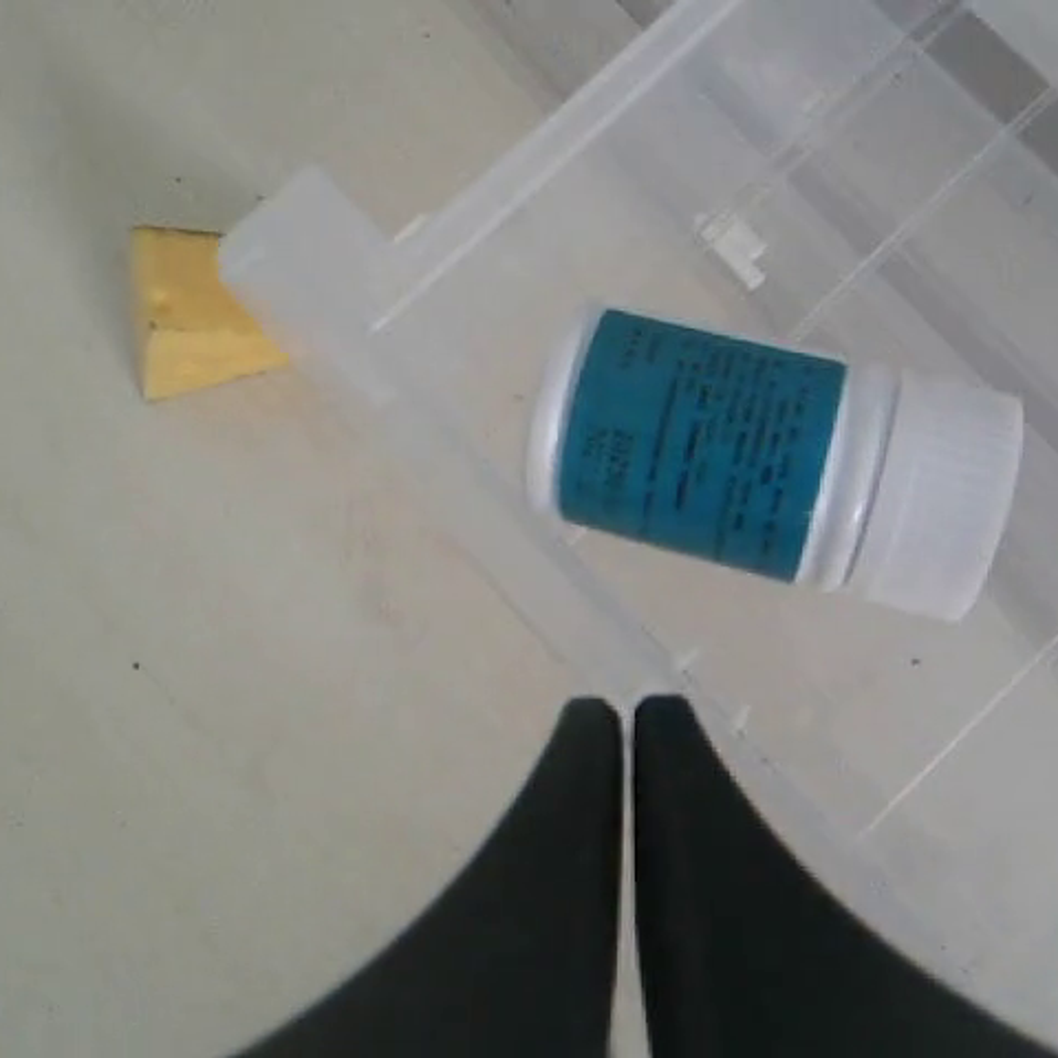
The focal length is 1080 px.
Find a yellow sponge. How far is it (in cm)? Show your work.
Pixel: (190, 309)
Edges: (175, 230), (217, 385)
Span in the image = sqrt((217 - 175)^2 + (385 - 230)^2) = 161 px
Real span: about 5.0 cm
Distance from the camera = focal length * real span / span in the image = 1080 * 5.0 / 161 = 33.5 cm
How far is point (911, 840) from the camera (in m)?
0.318
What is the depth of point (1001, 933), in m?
0.311
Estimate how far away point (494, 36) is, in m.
0.401
